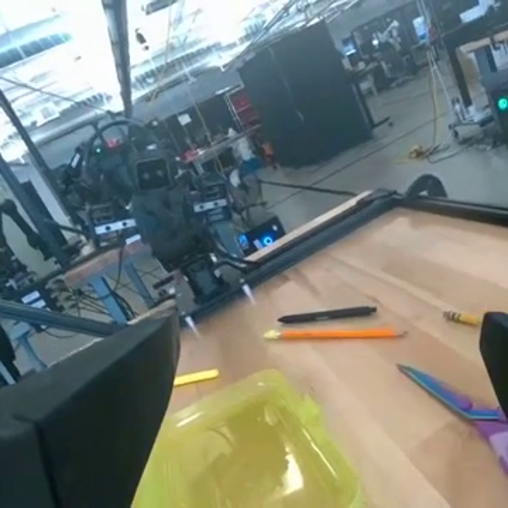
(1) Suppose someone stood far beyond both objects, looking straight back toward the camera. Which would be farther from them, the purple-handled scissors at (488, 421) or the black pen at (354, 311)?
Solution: The purple-handled scissors
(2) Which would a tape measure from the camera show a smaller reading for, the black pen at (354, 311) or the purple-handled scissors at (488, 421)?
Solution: The purple-handled scissors
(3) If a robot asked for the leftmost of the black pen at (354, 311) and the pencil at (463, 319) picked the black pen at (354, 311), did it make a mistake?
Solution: No
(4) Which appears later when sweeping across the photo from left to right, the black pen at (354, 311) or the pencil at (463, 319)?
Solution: The pencil
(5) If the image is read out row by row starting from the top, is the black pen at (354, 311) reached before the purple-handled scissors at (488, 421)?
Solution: Yes
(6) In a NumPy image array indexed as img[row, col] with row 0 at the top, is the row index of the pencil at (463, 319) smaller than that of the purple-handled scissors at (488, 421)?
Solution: Yes
